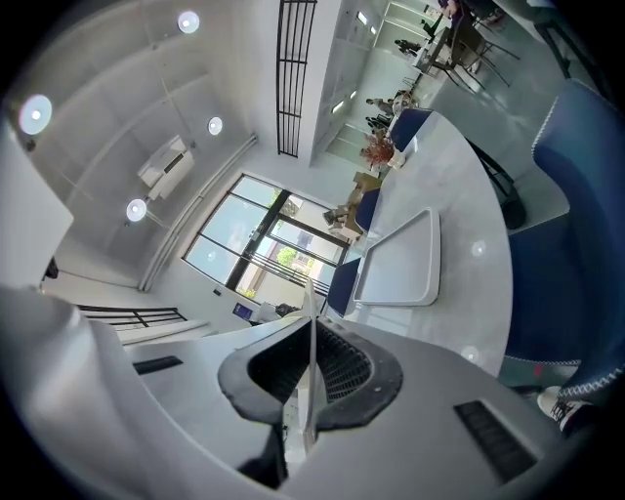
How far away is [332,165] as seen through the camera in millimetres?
4928

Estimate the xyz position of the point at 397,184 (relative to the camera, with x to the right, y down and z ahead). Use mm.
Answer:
(461, -341, 720)

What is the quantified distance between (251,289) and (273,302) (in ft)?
2.296

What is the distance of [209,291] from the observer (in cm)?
327.2

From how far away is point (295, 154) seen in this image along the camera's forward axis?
4.658 m

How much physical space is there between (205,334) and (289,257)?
2877mm

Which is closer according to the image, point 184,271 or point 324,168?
point 184,271

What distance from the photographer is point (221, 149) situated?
13.525 ft

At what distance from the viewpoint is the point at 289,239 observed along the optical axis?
4.302m

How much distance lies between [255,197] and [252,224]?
3.181ft

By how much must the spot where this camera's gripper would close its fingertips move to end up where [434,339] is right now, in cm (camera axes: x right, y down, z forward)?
(23.3, 12.5, 10.0)

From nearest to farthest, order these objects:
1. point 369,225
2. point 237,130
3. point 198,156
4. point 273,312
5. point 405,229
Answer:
point 405,229
point 369,225
point 273,312
point 198,156
point 237,130

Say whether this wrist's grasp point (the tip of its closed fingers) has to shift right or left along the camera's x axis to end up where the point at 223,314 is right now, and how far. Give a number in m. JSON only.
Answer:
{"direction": "left", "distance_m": 2.285}

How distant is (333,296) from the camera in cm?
80.7

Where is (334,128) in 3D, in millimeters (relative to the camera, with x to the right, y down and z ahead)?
(743, -4395, 4655)

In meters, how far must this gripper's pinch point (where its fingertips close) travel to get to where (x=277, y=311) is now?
3.285

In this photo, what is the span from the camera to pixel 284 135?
13.211 feet

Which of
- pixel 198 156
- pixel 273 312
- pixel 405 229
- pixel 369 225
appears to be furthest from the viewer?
pixel 198 156

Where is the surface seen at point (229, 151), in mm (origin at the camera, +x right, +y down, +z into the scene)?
(-2883, -3204, 4136)

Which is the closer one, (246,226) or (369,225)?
(369,225)

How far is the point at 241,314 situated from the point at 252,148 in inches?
217.97

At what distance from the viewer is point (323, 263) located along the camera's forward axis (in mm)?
4241

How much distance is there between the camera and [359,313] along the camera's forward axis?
21.87 inches

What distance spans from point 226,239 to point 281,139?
3682mm

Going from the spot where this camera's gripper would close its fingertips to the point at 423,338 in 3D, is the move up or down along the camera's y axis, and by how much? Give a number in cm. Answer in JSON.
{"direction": "down", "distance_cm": 13.6}

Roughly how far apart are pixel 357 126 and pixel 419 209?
22.946 feet

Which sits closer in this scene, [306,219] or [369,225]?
[369,225]
